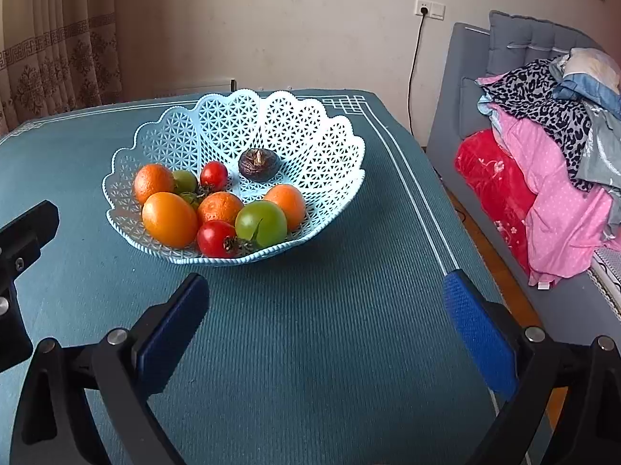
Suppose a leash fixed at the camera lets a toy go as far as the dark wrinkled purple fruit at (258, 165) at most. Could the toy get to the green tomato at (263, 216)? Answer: yes
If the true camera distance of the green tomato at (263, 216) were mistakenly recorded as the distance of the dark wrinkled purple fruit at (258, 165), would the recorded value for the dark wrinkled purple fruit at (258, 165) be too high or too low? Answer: too low
